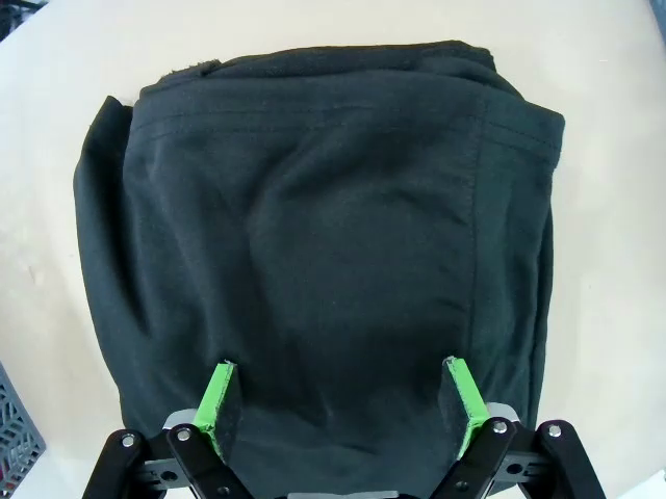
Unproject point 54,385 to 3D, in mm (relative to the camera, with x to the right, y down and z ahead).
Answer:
(-231, 112, 237)

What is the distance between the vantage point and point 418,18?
0.176 meters

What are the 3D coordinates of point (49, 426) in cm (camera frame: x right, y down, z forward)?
(-26.3, 16.4, 24.9)

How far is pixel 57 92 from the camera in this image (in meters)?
0.187

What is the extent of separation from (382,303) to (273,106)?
80 millimetres

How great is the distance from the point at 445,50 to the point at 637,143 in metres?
0.173

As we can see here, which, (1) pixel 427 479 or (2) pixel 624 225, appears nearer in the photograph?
(1) pixel 427 479

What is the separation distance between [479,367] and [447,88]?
0.109 m

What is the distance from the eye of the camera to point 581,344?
0.216m

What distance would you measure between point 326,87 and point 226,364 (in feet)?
0.348

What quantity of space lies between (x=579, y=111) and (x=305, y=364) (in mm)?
210

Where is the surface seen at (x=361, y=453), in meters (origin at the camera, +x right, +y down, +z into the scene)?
(0.013, 0.090, 0.150)

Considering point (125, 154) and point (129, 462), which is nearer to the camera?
point (129, 462)

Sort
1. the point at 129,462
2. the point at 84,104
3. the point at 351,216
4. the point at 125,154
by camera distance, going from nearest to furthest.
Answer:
the point at 129,462
the point at 351,216
the point at 125,154
the point at 84,104

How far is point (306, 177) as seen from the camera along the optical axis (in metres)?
0.127

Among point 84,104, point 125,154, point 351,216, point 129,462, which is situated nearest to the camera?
point 129,462

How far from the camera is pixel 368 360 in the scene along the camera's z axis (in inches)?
5.46

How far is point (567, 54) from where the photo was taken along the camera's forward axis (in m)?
0.175

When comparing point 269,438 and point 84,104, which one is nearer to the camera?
point 269,438

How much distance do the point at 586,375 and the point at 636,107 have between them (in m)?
0.194

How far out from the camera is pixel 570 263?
8.01 inches

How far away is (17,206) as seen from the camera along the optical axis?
20.4cm

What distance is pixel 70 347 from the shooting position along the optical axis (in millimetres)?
227
